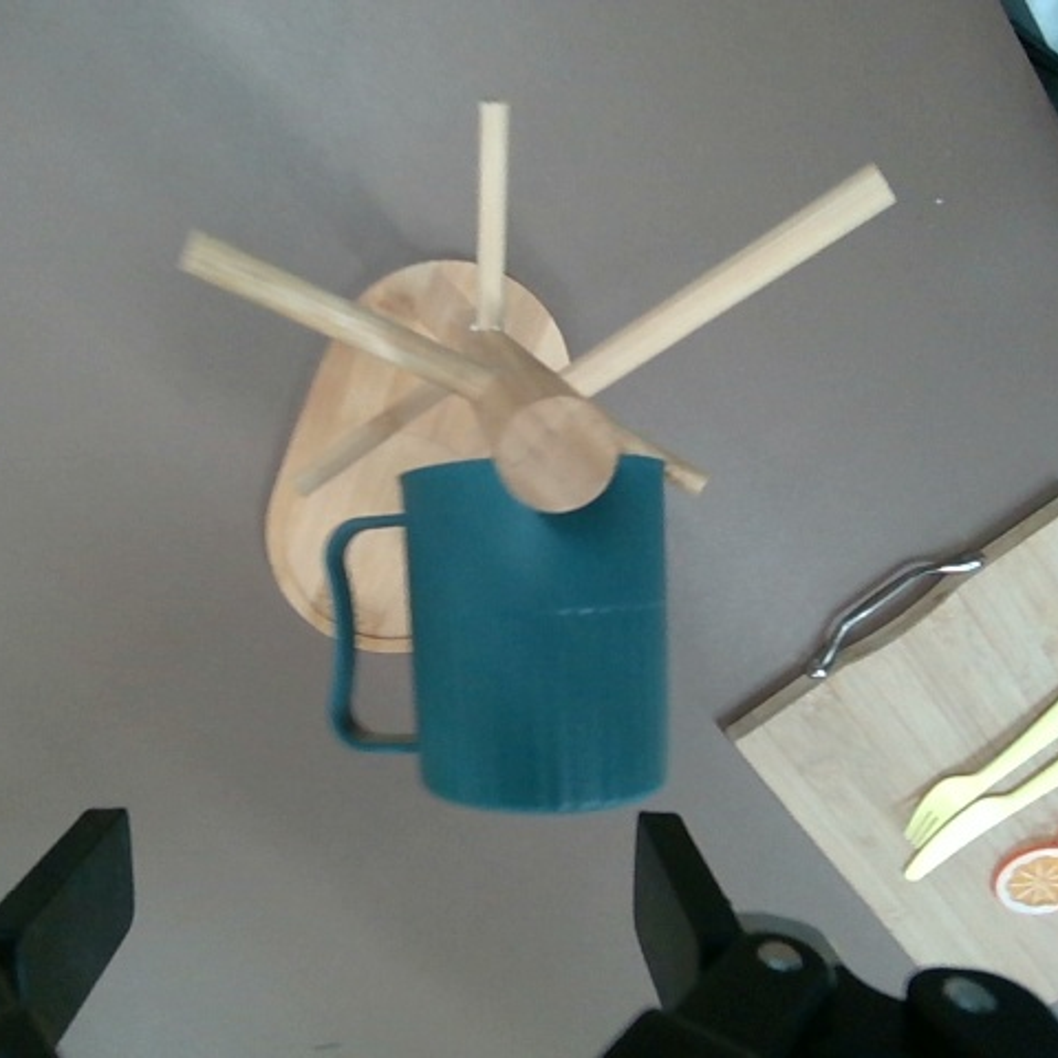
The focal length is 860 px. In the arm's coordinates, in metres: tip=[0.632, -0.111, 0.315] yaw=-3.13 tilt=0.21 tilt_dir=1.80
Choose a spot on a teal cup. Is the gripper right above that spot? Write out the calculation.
Teal cup: pixel (534, 607)
Where the gripper would land: (388, 486)
Gap right in the image ≈ 0.040 m
Gap up in the image ≈ 0.024 m, after correcting for the viewing angle (in raw pixels, the point is below the landing spot)
Image right, in the arm's axes = (cos(yaw), sin(yaw)) = (cos(-3.13), sin(-3.13)) = (-1.000, -0.012)
Image up, in the arm's axes = (-sin(yaw), cos(yaw)) = (0.012, -1.000)
Move = gap right * image right + gap up * image up = 0.040 * (-1.000, -0.012) + 0.024 * (0.012, -1.000) = (-0.040, -0.024) m
Target = tip + move = (0.632, -0.111) + (-0.040, -0.024) = (0.592, -0.135) m
Distance to move = sqrt((-0.040)^2 + (-0.024)^2) = 0.047 m
Lined up (within 0.02 m)? 0.047 >= 0.02, so no
